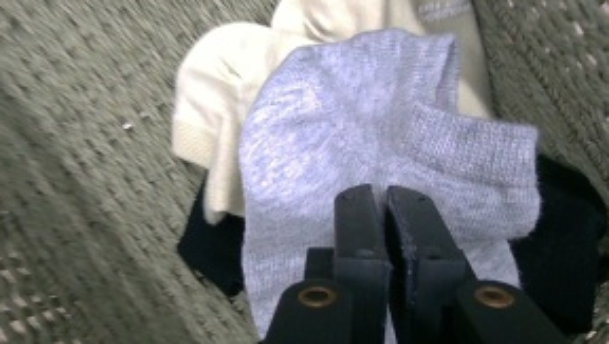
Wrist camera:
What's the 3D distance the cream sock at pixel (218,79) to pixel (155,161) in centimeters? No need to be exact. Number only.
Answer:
5
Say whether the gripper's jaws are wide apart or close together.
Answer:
The jaws are close together, with only a narrow gap between them.
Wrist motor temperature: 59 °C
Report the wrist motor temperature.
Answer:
The wrist motor temperature is 59 °C.
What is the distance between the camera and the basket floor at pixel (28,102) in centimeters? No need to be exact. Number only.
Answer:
23
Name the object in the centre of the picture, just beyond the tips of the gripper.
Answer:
It is a light grey sock.
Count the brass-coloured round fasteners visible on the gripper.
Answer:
Two fasteners
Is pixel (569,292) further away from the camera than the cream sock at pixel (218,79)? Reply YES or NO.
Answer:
NO
